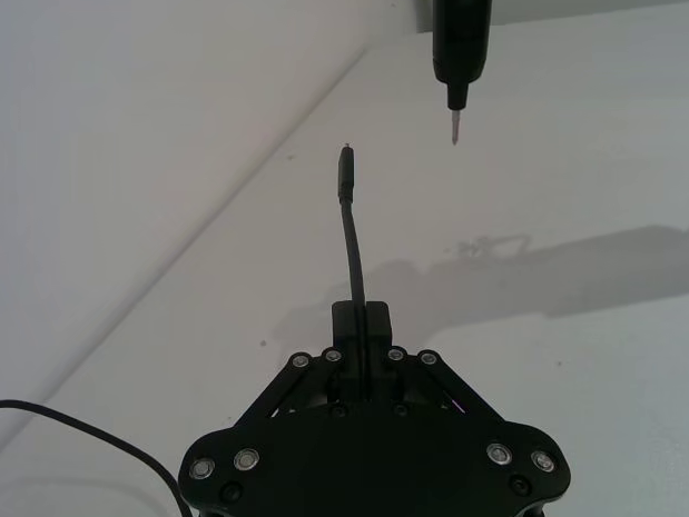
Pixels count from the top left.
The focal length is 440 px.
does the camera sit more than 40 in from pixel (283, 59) No
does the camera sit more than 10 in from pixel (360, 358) No
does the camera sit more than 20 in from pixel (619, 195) No
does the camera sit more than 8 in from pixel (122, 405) Yes
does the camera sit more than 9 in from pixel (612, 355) Yes
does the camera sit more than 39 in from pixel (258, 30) No
